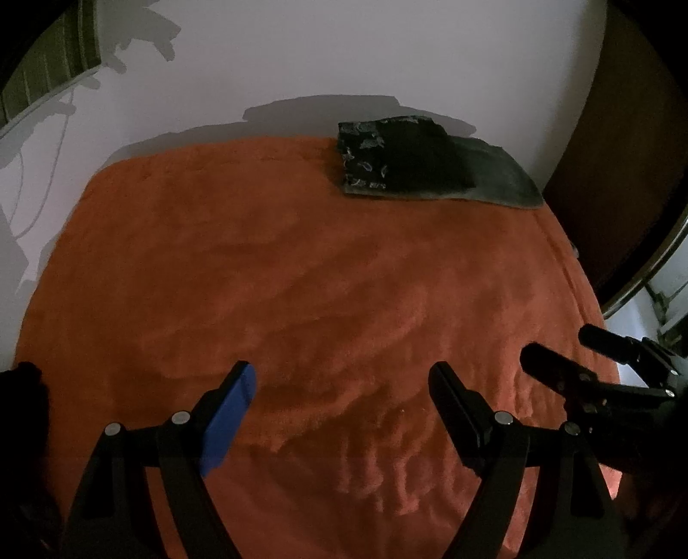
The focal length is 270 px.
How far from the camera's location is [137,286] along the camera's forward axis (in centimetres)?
33.4

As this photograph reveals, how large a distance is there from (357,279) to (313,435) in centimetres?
22.0

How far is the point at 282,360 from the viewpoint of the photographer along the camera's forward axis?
1.036 ft

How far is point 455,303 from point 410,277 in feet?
0.264

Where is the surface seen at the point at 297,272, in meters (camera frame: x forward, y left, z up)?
(0.380, 0.069, 0.029)

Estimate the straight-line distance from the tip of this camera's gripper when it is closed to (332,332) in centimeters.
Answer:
20.9

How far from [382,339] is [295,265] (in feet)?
0.545

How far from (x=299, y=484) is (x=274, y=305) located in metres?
0.234

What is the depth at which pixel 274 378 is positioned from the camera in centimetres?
30.3

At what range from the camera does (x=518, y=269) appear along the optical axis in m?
0.441

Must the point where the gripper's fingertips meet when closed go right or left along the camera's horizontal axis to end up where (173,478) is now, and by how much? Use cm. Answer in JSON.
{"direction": "left", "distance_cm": 4.6}

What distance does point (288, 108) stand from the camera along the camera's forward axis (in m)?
0.637

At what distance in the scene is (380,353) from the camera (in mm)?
327

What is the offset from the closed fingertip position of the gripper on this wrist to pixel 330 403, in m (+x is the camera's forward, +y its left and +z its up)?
(0.164, 0.017, -0.098)

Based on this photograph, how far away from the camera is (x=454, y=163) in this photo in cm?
51.4

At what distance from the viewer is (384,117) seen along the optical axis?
70.2 centimetres

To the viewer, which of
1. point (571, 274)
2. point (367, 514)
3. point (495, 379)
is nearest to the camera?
point (367, 514)

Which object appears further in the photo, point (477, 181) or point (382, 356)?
point (477, 181)

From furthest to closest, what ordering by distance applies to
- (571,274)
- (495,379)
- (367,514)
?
(571,274) > (495,379) > (367,514)

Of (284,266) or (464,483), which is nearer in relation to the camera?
(464,483)

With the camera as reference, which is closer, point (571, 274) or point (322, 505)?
point (322, 505)

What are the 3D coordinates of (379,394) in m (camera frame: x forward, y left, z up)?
(0.302, -0.042, -0.123)

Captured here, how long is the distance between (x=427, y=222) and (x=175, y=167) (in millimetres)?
575

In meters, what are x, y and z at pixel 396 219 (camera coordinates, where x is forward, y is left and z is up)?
(0.458, -0.093, 0.132)

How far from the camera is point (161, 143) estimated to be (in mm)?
607

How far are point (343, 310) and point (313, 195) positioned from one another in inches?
9.47

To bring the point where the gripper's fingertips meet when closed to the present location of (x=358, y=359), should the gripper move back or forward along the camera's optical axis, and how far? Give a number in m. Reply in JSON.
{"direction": "forward", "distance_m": 0.192}
